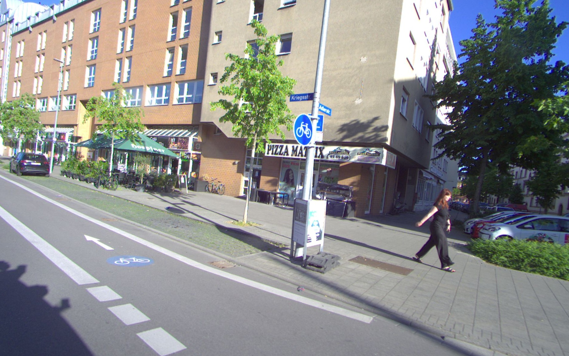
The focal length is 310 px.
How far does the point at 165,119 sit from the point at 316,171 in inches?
553

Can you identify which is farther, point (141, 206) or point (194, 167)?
point (194, 167)

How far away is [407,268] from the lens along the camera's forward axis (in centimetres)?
687

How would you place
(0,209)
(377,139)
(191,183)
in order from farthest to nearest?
(191,183) > (377,139) > (0,209)

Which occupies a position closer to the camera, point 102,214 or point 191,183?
point 102,214

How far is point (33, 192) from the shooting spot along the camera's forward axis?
1410 cm

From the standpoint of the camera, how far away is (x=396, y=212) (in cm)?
2182

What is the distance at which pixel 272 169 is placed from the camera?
65.6 ft

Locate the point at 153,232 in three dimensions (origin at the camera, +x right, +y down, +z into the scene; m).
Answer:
(-3.60, 1.43, 8.44)

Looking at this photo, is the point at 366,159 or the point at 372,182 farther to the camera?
the point at 372,182

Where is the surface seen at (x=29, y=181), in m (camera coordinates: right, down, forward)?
(-15.51, 0.22, 18.71)

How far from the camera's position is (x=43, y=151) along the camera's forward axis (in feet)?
133

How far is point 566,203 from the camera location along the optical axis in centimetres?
4964

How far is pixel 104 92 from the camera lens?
31.3m

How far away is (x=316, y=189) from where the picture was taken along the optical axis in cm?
1834

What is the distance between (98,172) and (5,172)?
11.2 meters

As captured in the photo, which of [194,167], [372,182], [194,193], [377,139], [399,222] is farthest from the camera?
[194,167]

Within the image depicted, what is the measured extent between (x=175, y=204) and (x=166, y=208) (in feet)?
4.98

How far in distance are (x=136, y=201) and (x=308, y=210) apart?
10.6 meters

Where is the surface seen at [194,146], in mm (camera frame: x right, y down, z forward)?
(-7119, -2348, 24572)

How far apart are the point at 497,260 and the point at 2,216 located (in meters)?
13.1

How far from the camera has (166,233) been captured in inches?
328

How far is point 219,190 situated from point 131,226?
13.0m
